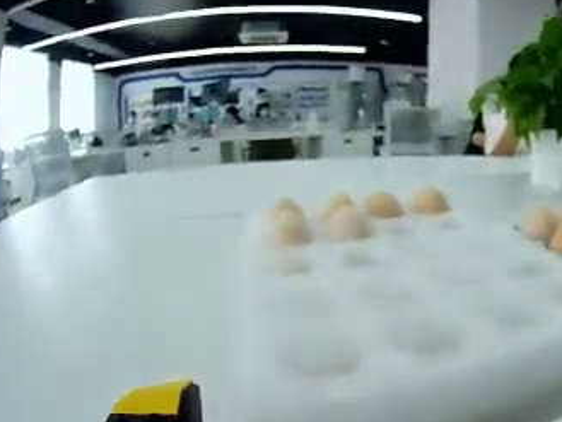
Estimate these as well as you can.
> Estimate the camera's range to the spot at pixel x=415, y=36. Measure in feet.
15.9 ft
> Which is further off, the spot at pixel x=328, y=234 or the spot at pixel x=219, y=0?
the spot at pixel x=219, y=0
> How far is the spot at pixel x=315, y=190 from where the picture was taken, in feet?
2.1 ft
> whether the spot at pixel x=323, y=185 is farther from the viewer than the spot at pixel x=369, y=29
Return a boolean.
false
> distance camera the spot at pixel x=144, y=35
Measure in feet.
15.5 ft
